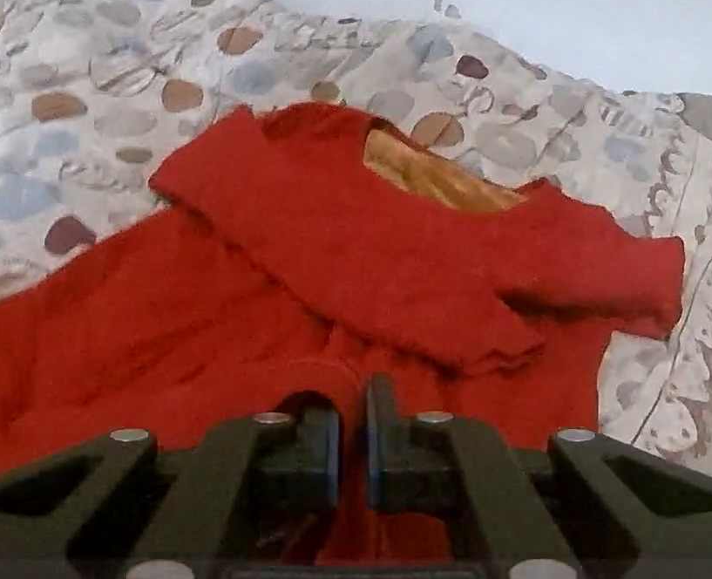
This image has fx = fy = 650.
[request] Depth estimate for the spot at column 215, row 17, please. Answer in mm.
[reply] 824 mm
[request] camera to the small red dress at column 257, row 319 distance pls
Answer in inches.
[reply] 15.6 in
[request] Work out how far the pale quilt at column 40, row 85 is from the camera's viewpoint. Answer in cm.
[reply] 67.0 cm
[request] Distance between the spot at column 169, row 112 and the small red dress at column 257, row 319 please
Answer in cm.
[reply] 39.8 cm
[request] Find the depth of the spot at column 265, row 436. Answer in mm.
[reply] 99 mm
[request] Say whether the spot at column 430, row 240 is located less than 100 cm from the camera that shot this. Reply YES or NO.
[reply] YES
